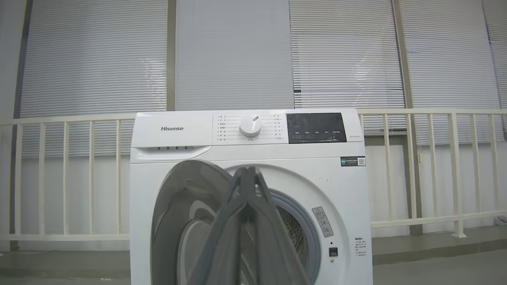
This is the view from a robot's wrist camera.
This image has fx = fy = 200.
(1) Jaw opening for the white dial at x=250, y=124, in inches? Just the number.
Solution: 2.2
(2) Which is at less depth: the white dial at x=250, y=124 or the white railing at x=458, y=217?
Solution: white dial
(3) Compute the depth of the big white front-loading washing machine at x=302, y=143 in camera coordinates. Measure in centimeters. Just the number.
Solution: 51.6
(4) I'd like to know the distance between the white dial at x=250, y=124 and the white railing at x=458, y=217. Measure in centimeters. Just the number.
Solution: 169.6
